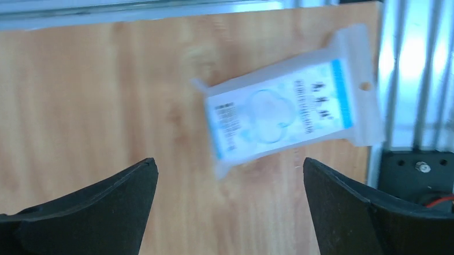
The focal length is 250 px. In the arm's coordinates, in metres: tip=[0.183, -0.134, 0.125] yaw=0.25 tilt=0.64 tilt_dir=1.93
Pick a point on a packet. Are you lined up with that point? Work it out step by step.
Packet: at (303, 102)
Spot straight below the gripper: (232, 136)
Offset right in the picture: about 0.062 m
Offset up in the picture: about 0.031 m
Picture right, in the arm's axes = (cos(yaw), sin(yaw)) = (cos(0.25), sin(0.25)) = (0.969, 0.247)
Picture up, in the arm's axes = (-sin(yaw), cos(yaw)) = (-0.247, 0.969)
Move = offset right * picture right + offset up * picture up = 0.062 * (0.969, 0.247) + 0.031 * (-0.247, 0.969) = (0.052, 0.045) m
Target = tip + move = (0.183, -0.134) + (0.052, 0.045) = (0.235, -0.089) m
Distance to move = sqrt(0.052^2 + 0.045^2) = 0.069 m
Lined up (within 0.02 m)? 0.069 >= 0.02, so no
